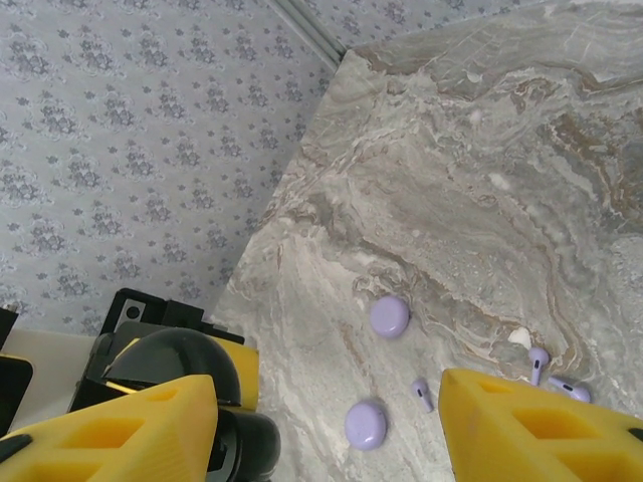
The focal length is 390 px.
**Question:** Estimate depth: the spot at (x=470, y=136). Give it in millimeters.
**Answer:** Approximately 502 mm.

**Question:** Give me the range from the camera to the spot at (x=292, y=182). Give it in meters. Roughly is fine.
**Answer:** About 0.74 m.

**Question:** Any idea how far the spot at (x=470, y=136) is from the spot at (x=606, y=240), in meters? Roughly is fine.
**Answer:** It's about 0.21 m.

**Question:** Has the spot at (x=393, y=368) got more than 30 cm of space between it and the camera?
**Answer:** Yes.

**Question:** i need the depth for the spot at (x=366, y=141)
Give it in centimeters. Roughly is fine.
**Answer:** Close to 64 cm.

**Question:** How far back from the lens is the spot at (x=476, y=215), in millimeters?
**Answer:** Somewhere near 450 mm.

